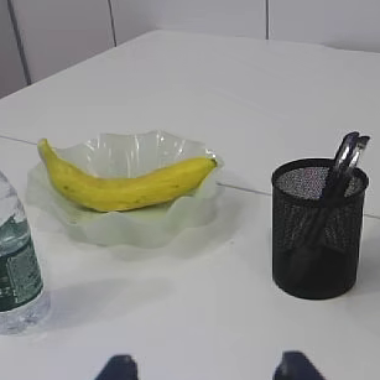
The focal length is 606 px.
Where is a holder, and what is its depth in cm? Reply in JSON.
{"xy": [317, 229], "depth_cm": 50.8}
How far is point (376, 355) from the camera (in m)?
0.486
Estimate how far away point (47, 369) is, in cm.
49.8
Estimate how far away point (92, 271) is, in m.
0.610
